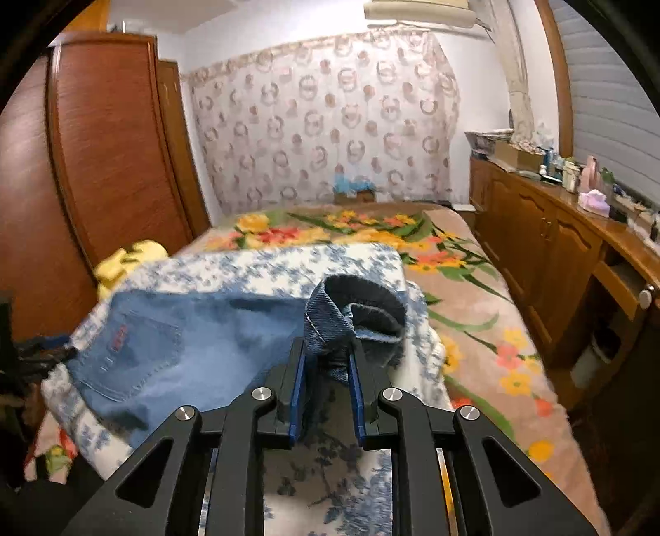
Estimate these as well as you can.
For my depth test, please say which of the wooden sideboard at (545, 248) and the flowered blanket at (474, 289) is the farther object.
wooden sideboard
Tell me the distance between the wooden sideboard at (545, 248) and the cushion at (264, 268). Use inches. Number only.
48.4
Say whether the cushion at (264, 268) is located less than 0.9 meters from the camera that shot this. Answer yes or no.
yes
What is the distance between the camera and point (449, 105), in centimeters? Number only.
146.0
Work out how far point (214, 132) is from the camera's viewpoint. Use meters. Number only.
1.859
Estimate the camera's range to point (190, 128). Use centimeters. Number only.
178.0
